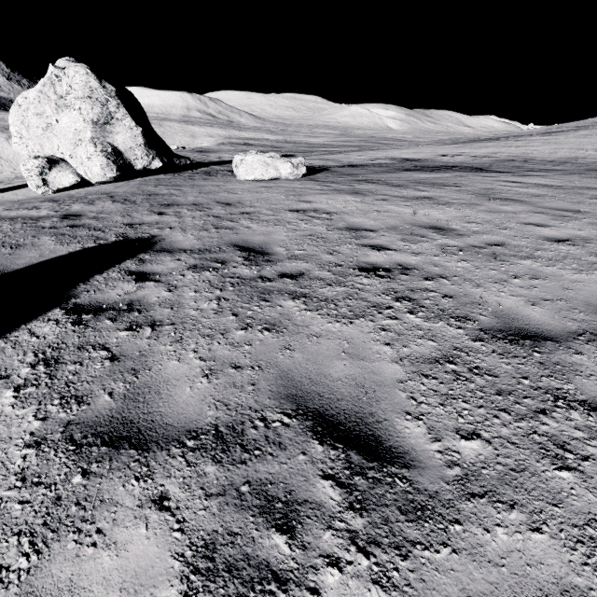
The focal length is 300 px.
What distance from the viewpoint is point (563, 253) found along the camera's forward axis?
17.6ft

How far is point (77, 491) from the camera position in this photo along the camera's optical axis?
1927 millimetres

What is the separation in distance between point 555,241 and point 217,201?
8590mm

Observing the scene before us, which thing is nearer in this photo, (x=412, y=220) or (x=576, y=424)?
(x=576, y=424)

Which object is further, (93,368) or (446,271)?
(446,271)

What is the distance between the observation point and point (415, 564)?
1.62 meters

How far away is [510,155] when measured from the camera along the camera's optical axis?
1809 centimetres

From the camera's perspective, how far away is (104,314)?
12.2 feet

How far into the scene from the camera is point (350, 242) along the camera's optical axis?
235 inches

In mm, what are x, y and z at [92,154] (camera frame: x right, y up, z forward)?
(-9938, 6963, 14422)

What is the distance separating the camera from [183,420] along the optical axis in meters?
2.39

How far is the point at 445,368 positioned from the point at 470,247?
12.1ft

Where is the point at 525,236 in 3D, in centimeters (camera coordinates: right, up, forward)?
(468, 128, 615)

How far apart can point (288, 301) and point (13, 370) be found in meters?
2.92

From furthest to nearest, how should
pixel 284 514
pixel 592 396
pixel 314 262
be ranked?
pixel 314 262
pixel 592 396
pixel 284 514

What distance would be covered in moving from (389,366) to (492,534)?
4.66ft

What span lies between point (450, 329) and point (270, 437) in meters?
2.40

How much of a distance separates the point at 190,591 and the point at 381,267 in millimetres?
4425

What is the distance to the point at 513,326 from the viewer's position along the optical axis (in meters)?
3.50

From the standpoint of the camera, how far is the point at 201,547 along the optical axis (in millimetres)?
1676

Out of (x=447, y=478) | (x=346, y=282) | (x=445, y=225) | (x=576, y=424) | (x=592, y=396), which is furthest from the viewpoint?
(x=445, y=225)

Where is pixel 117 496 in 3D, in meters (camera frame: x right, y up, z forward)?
(-1.15, -1.26, 1.90)

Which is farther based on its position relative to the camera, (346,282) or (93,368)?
(346,282)
